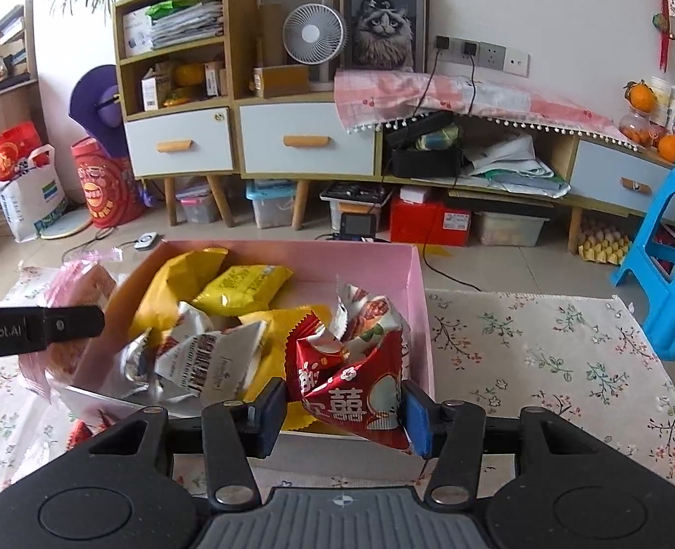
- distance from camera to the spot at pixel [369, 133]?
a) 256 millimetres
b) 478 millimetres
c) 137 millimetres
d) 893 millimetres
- d) 893 millimetres
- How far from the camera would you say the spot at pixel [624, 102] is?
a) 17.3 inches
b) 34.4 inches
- b) 34.4 inches
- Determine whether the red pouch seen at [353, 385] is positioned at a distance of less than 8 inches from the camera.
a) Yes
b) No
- a) Yes
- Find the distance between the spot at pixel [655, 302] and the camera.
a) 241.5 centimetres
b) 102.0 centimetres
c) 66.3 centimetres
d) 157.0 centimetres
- c) 66.3 centimetres
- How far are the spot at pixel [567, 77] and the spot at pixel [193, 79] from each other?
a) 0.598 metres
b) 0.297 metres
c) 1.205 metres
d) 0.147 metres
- c) 1.205 metres
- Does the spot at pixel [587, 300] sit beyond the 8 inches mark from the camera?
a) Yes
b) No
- a) Yes
